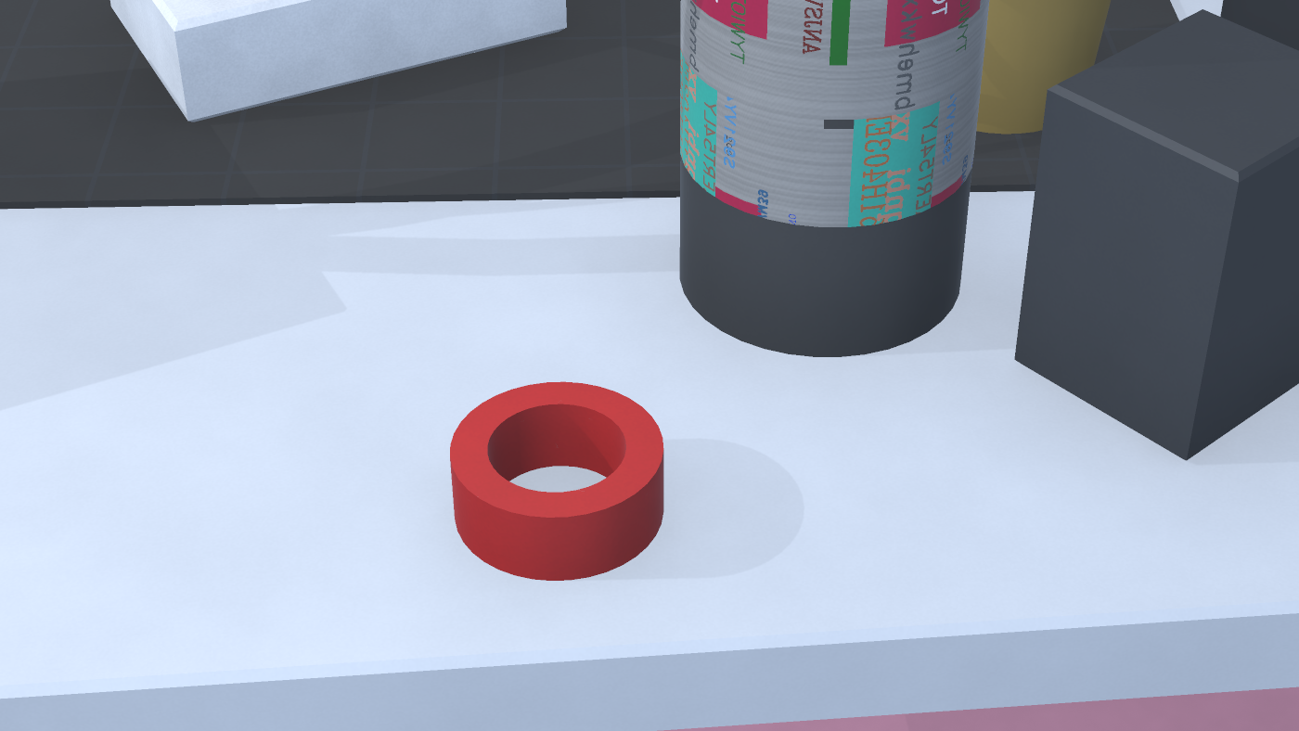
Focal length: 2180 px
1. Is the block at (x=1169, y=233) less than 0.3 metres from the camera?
No
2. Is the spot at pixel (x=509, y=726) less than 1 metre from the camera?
Yes
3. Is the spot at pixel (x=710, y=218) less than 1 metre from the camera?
Yes
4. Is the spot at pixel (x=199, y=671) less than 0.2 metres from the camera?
No
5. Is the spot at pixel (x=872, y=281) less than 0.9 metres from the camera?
Yes
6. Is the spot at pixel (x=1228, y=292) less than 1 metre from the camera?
Yes
